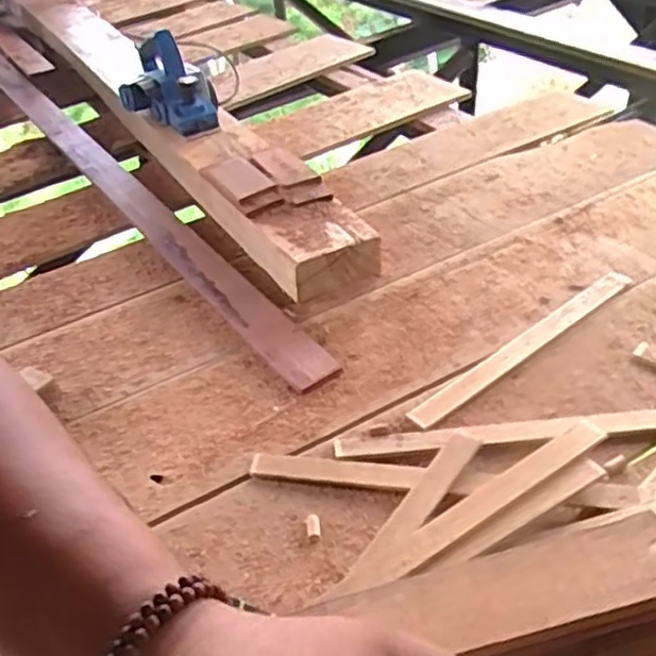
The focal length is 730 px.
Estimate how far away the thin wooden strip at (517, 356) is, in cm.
90.7
